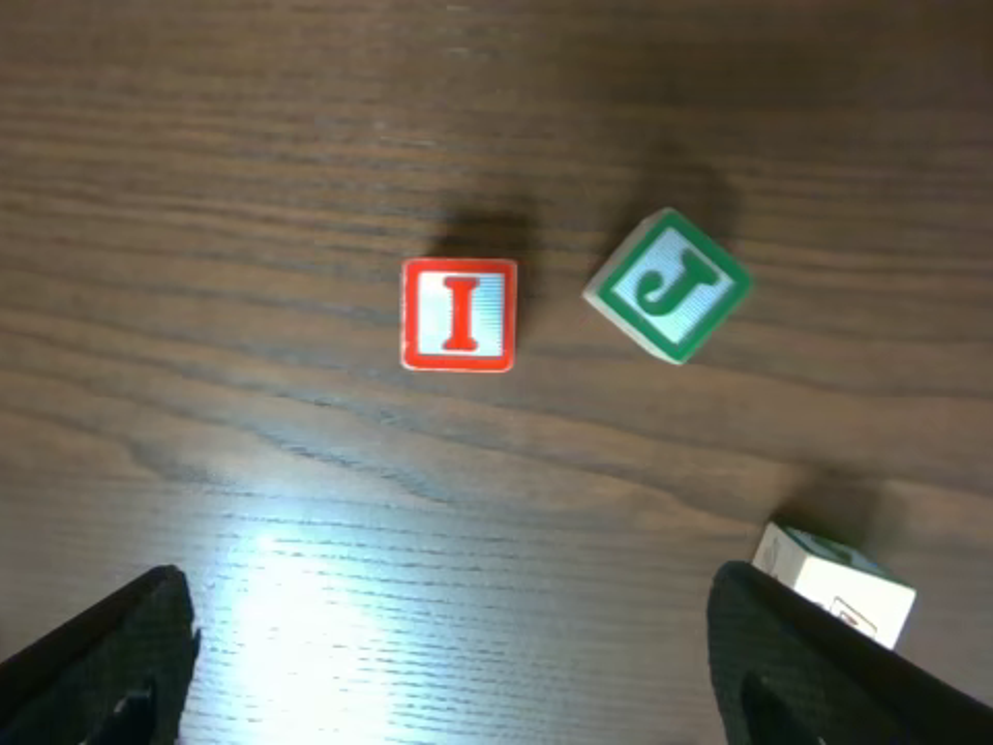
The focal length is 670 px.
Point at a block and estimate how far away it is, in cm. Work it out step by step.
Position in the image: (669, 286)
Endpoints: (627, 333), (710, 238)
Size in pixels = sqrt((710 - 627)^2 + (333 - 238)^2) = 126 px
Physical size ≈ 3.2 cm
Distance = focal length * physical size / size in pixels = 670 * 3.2 / 126 = 17.0 cm
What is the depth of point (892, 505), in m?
0.205
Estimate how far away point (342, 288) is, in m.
0.213
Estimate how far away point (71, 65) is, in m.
0.213
